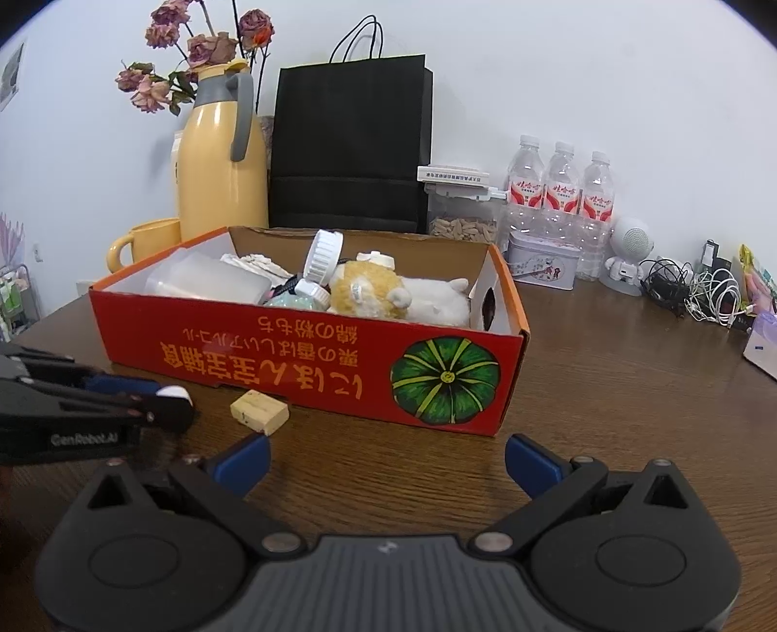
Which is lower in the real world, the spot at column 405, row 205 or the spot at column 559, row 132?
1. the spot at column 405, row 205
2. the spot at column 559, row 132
1. the spot at column 405, row 205
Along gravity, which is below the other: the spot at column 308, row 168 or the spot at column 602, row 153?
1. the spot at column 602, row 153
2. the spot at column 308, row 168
2. the spot at column 308, row 168
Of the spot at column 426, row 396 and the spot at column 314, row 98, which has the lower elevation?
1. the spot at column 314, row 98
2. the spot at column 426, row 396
2. the spot at column 426, row 396
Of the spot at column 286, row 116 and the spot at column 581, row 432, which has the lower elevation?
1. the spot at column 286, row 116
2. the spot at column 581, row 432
2. the spot at column 581, row 432
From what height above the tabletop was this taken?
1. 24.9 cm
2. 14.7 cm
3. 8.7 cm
2. 14.7 cm
